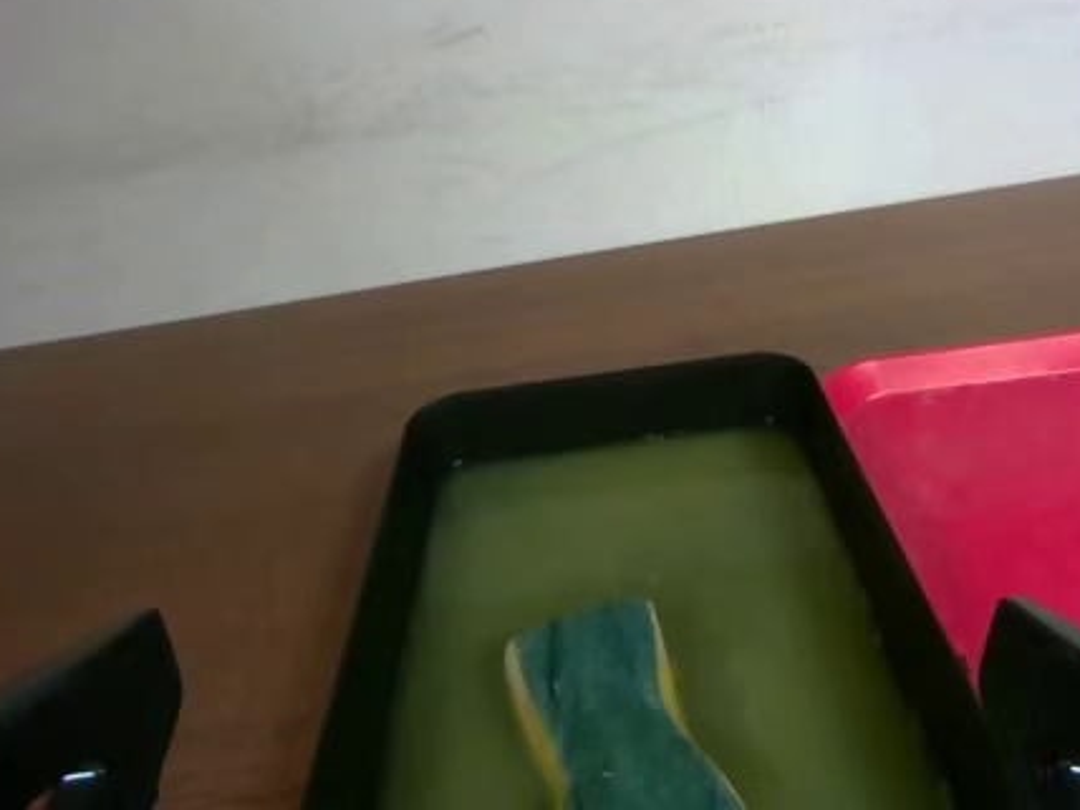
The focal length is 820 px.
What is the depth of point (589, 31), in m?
0.550
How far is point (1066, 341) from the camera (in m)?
0.409
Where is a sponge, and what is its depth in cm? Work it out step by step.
Location: (619, 758)
Opposite edges: (539, 762), (677, 700)
Span in the image = √((677 − 539)² + (762 − 700)²) = 151 px
True span ≈ 4.7 cm
Distance = focal length × true span / span in the image = 820 × 4.7 / 151 = 25.5 cm
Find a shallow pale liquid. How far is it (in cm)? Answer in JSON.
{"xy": [680, 521], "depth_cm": 35.4}
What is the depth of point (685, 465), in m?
0.385
